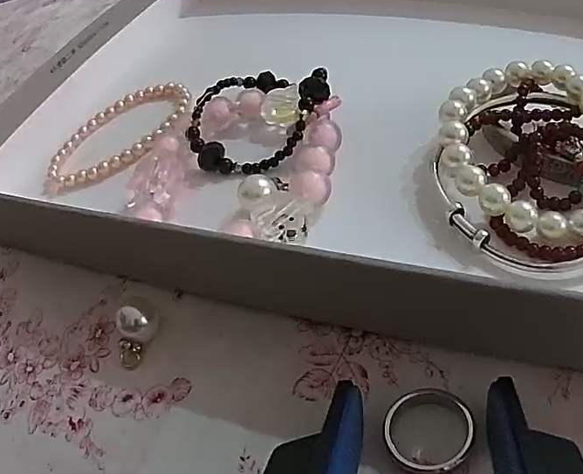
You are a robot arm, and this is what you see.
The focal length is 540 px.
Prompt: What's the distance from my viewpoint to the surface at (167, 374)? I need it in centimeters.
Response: 15cm

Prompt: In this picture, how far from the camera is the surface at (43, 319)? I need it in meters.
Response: 0.17m

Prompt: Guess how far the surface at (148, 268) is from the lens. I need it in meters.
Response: 0.16m

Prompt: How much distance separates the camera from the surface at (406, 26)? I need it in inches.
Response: 10in

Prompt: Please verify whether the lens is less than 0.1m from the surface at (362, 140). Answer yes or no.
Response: no

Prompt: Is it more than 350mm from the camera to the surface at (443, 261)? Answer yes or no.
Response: no

